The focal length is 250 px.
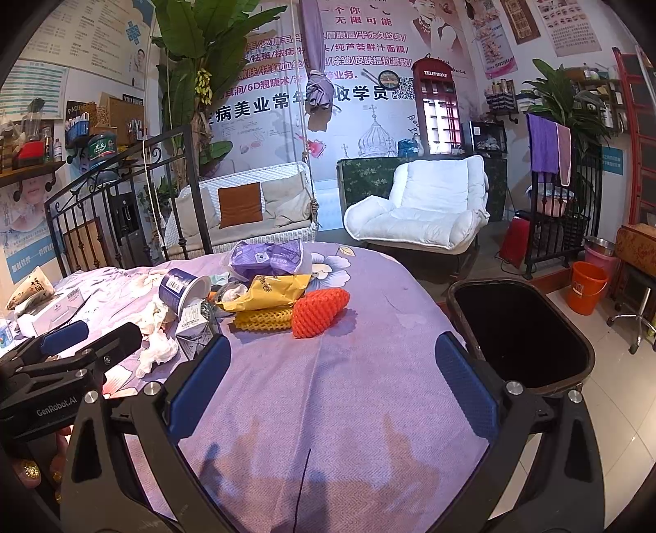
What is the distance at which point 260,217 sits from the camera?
182.5 centimetres

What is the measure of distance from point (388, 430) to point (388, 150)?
2.774 meters

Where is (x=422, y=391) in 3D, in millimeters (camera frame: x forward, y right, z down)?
(192, 78, 110)

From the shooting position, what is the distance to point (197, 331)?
24.7 centimetres

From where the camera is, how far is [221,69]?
170.2 cm

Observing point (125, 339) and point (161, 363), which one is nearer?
point (125, 339)

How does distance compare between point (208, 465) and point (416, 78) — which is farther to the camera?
point (416, 78)

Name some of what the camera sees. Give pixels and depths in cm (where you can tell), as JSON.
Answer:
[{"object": "black bin", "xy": [516, 332], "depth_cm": 42.3}, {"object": "orange bucket", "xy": [586, 293]}, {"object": "orange net", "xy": [319, 311]}, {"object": "white armchair", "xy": [427, 209]}]

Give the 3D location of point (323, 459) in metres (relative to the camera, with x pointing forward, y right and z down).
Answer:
(0.144, -0.007, 0.140)

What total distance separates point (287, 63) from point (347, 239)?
204.6 cm

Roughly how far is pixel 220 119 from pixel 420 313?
9.367ft

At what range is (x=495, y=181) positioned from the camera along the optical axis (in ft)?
7.305

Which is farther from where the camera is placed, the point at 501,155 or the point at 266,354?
the point at 501,155

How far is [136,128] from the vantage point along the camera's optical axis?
160.9cm

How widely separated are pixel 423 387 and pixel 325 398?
0.087 metres

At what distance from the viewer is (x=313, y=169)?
99.30 inches

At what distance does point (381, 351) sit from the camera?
253 mm

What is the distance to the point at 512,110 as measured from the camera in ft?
5.747
